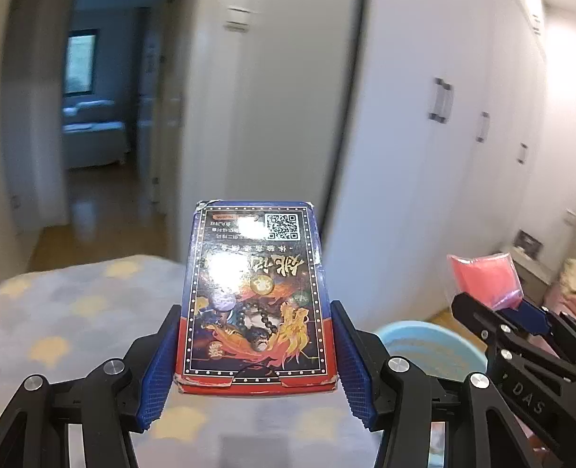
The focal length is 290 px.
1. Roughly how much farther back than the surface at (331, 269) is the surface at (453, 200)? Use centimeters. Roughly is fine.
27 cm
2. Tell me the distance from the viewpoint to the surface at (263, 31). Use centimeters. Roughly is fine.
78 cm
3. Can you tell how far the surface at (165, 218) is from the camera? Use centimeters. Roughly is fine.
221 cm
4. Farther one, the surface at (107, 208) or the surface at (413, 194)?
the surface at (107, 208)
